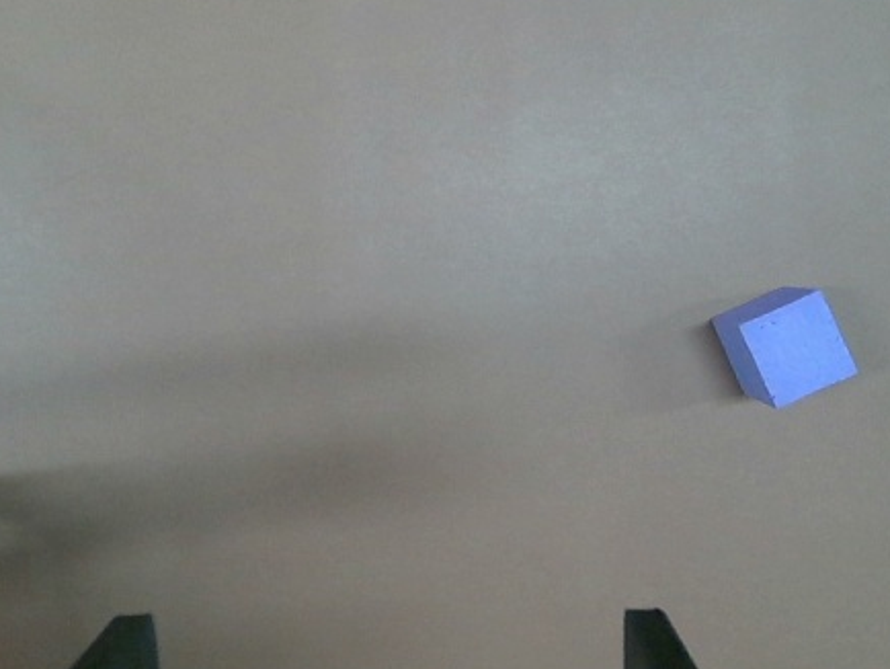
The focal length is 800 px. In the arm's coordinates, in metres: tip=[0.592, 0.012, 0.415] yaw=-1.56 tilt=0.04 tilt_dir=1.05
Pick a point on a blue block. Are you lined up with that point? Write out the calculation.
Blue block: pixel (784, 345)
Where the gripper would land: (448, 362)
Gap right in the image ≈ 0.219 m
Gap up in the image ≈ 0.016 m
Image right, in the arm's axes = (cos(yaw), sin(yaw)) = (cos(-1.56), sin(-1.56)) = (0.011, -1.000)
Image up, in the arm's axes = (-sin(yaw), cos(yaw)) = (1.000, 0.011)
Move = gap right × image right + gap up × image up = 0.219 × (0.011, -1.000) + 0.016 × (1.000, 0.011) = (0.018, -0.219) m
New position = tip + move = (0.592, 0.012) + (0.018, -0.219) = (0.610, -0.207) m
Length of the move = √(0.018² + (-0.219)²) = 0.220 m
Lined up (within 0.02 m)? 0.220 ≥ 0.02, so no
